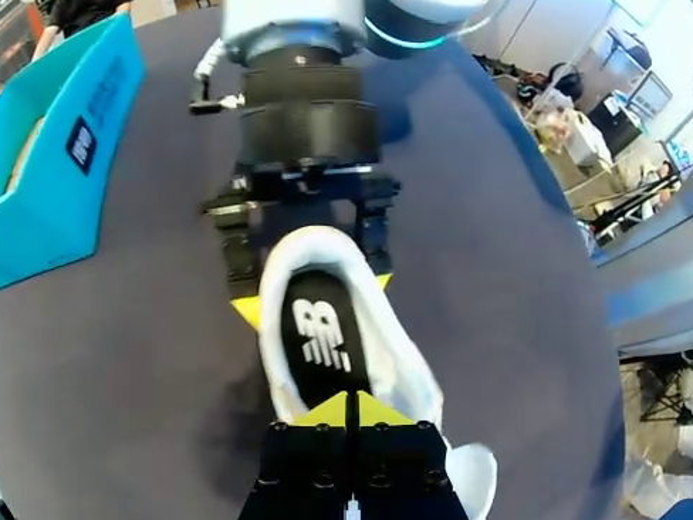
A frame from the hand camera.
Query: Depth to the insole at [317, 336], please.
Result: I'd say 21.4 centimeters.
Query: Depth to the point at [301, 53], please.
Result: I'd say 14.2 centimeters.
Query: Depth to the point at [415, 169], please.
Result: I'd say 33.9 centimeters.
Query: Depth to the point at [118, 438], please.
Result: I'd say 18.5 centimeters.
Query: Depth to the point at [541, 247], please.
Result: I'd say 33.0 centimeters.
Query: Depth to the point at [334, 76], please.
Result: I'd say 14.7 centimeters.
